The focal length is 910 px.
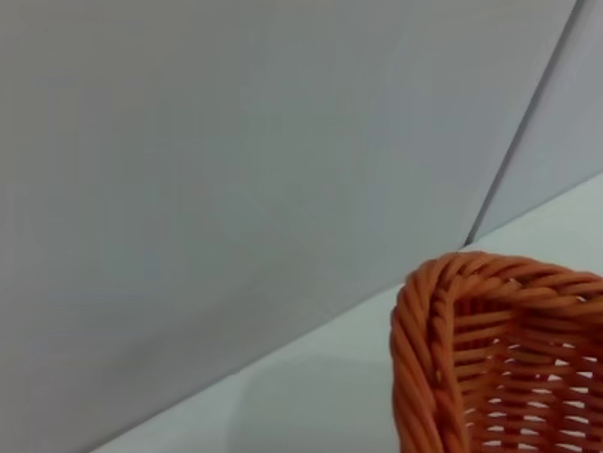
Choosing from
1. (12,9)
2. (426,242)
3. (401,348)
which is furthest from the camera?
(426,242)

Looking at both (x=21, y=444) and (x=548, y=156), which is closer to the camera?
(x=21, y=444)

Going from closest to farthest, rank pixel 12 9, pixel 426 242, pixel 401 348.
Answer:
pixel 12 9, pixel 401 348, pixel 426 242

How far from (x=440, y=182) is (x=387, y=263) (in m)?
0.04

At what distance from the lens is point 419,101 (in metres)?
0.30

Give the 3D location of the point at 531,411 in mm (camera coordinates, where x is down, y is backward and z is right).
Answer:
(61, -308, 76)

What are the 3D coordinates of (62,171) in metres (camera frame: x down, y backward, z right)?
(-0.013, -0.209, -0.055)

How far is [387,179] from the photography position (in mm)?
318

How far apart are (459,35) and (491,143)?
0.254 feet

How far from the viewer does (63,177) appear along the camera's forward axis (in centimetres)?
21.0

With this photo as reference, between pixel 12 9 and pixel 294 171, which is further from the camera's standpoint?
pixel 294 171

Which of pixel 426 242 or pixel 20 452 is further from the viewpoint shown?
pixel 426 242

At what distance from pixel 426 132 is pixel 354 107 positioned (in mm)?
50

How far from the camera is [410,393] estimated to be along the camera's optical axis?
9.06 inches

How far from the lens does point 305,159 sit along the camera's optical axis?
10.78 inches

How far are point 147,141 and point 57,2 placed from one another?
0.05m

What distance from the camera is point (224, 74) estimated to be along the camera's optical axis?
224 millimetres

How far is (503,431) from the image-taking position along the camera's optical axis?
0.31 metres

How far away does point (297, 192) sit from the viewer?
0.929 ft

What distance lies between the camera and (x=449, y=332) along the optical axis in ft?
0.83

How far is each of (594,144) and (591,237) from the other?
4.4 cm

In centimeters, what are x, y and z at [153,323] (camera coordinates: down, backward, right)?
(2.9, -27.4, -4.5)

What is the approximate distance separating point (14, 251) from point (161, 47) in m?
0.06
